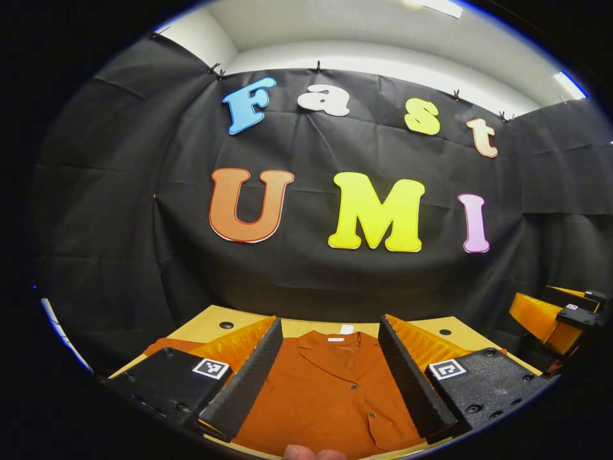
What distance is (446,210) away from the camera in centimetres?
64.4

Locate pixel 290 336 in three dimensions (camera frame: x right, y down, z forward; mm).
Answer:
(-65, 400, 599)

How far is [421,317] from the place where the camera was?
0.672m

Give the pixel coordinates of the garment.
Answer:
(325, 397)

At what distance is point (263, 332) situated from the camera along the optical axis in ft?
0.383

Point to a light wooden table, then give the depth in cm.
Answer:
[209,326], 58.2 cm

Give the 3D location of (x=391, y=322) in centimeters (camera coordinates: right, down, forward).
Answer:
(5.7, 7.3, 11.9)

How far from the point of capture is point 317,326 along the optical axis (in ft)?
2.228

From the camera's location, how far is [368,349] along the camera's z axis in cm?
51.0

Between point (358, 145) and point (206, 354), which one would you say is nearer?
point (206, 354)

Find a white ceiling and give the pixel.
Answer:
[343,25]

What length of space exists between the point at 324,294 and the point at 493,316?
2.949 feet

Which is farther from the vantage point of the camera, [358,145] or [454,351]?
[358,145]

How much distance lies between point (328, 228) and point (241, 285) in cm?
39.9

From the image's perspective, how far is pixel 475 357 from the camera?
50 millimetres

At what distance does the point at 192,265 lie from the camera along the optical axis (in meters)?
0.727

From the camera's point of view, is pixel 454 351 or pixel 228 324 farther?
pixel 228 324

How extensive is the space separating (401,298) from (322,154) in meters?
0.668

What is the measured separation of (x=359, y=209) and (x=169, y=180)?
2.456 feet

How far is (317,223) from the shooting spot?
2.208 feet
